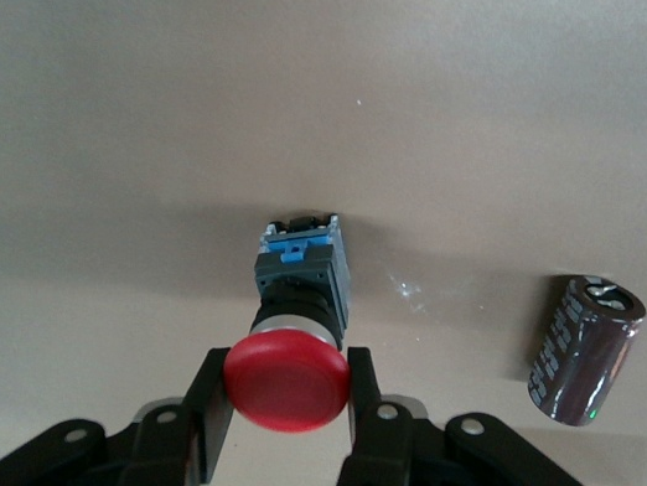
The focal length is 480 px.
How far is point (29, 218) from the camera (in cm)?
20.5
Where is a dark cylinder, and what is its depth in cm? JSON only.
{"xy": [584, 349], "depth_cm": 19.7}
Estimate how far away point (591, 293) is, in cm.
20.0
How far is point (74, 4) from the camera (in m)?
0.17
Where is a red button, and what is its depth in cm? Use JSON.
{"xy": [289, 383], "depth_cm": 13.5}
